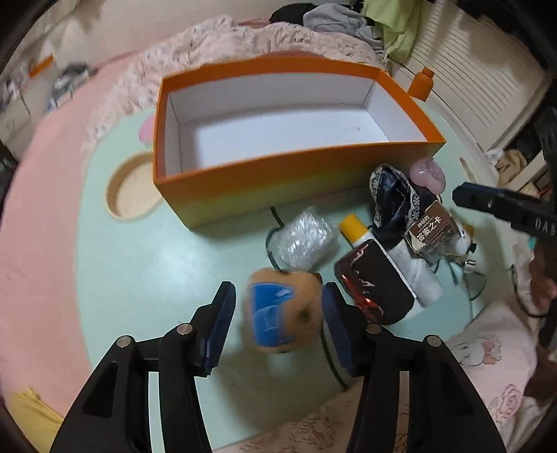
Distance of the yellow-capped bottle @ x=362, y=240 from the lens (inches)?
~6.2 in.
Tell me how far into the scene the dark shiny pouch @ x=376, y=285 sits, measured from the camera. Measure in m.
~0.136 m.
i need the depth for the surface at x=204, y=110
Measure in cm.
~19.8 cm.
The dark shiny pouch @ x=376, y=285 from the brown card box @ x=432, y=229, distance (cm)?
~6.5 cm.
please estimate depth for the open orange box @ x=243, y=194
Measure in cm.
~14.6 cm.
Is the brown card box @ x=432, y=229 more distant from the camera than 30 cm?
Nope.
